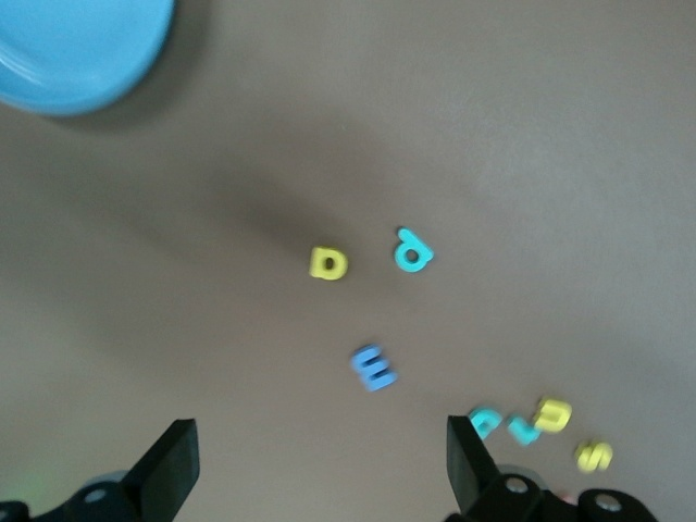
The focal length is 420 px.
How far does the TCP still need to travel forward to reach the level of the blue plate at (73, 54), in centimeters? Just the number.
14.8
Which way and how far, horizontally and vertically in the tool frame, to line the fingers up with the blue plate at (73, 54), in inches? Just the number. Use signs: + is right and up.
-7.3, 7.8
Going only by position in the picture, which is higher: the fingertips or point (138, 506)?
the fingertips
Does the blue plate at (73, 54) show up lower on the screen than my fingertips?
no
